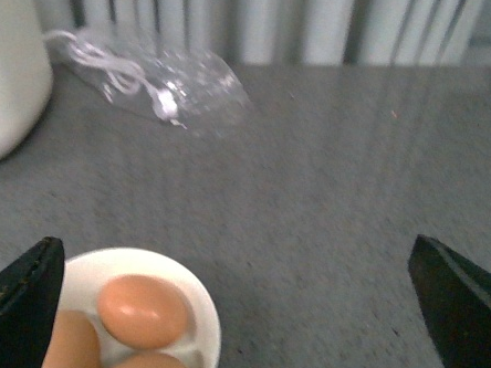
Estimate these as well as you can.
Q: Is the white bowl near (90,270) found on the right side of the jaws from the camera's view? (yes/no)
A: No.
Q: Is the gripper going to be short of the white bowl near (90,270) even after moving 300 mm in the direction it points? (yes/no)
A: No.
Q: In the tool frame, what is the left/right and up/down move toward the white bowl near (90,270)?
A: 74 mm left / 135 mm down.
